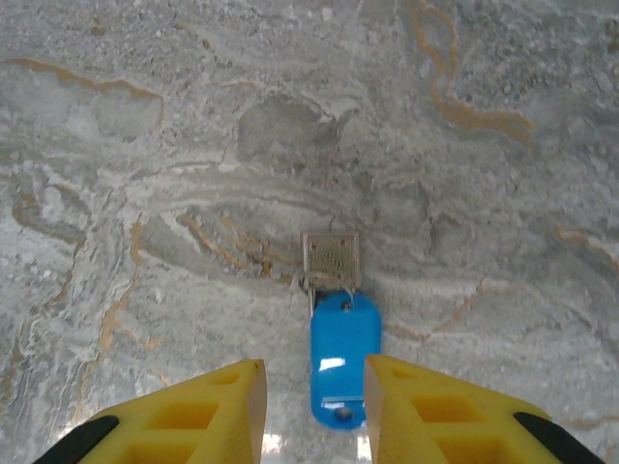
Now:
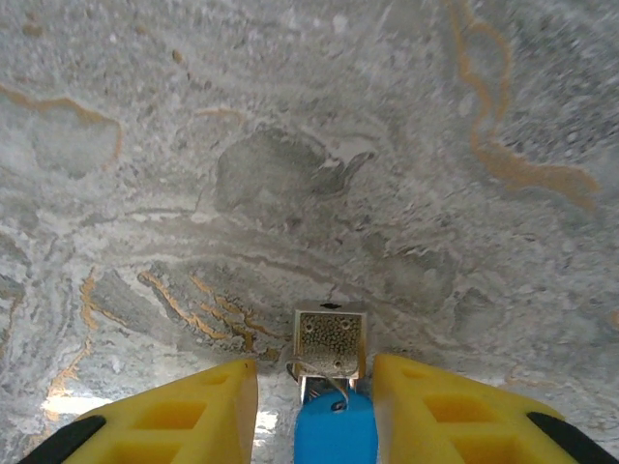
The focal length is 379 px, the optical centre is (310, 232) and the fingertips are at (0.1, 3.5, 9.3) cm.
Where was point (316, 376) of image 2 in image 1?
[323, 290]
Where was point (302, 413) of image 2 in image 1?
[315, 315]
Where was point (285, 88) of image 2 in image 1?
[288, 63]
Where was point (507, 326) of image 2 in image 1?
[473, 244]
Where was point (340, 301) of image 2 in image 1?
[339, 229]
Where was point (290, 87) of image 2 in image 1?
[292, 62]
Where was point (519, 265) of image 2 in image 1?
[478, 192]
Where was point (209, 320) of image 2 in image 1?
[234, 252]
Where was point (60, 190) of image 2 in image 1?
[116, 152]
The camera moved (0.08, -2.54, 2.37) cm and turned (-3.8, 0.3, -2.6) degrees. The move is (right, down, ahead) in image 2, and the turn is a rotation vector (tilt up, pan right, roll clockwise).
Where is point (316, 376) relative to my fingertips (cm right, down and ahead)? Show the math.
Same point in image 1: (323, 290)
Lens distortion: small
Corrected for the turn = (323, 290) rotated by (3.8, -0.3, 2.6) degrees = (319, 265)
Parallax in y = 265 - 376 = -111 px
Pixels from centre = 265 - 232 = 33 px
Depth = (focal length × move down - pixels from centre × move ahead) / parallax = (379 × (-2.54) - 33 × 2.37) / (-111) = (-962.66 - 78.21) / (-111) = -1040.87 / (-111) = 9.4 cm
Right of the camera = (x - centre x) × depth / focal length = (316 - 310) × 9.4 / 379 = 0.1 cm
Down from the camera = (y - centre y) × depth / focal length = (376 - 232) × 9.4 / 379 = 3.6 cm
From the fingertips = (right, down, depth) - fingertips = (0.1, 3.6, 9.4) - (0.1, 3.5, 9.3) = (0.0, 0.1, 0.1) cm
Between the fingers? yes
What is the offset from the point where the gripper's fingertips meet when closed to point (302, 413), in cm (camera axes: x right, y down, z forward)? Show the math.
Same point in image 1: (315, 315)
Lens distortion: small
Corrected for the turn = (315, 315) rotated by (3.8, -0.3, 2.6) degrees = (310, 289)
Parallax in y = 289 - 413 = -124 px
Pixels from centre = 289 - 232 = 57 px
Depth = (focal length × move down - pixels from centre × move ahead) / parallax = (379 × (-2.54) - 57 × 2.37) / (-124) = (-962.66 - 135.09) / (-124) = -1097.75 / (-124) = 8.9 cm
Right of the camera = (x - centre x) × depth / focal length = (302 - 310) × 8.9 / 379 = -0.2 cm
Down from the camera = (y - centre y) × depth / focal length = (413 - 232) × 8.9 / 379 = 4.3 cm
From the fingertips = (right, down, depth) - fingertips = (-0.2, 4.3, 8.9) - (0.1, 3.5, 9.3) = (-0.3, 0.8, -0.4) cm
Between the fingers? yes
